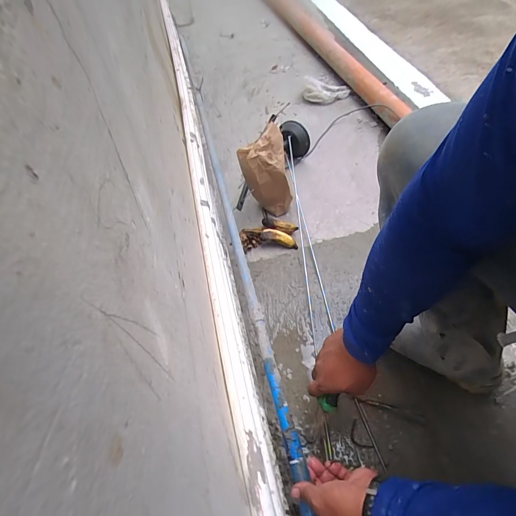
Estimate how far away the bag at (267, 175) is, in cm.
93.0
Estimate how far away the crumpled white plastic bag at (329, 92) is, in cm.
136.0
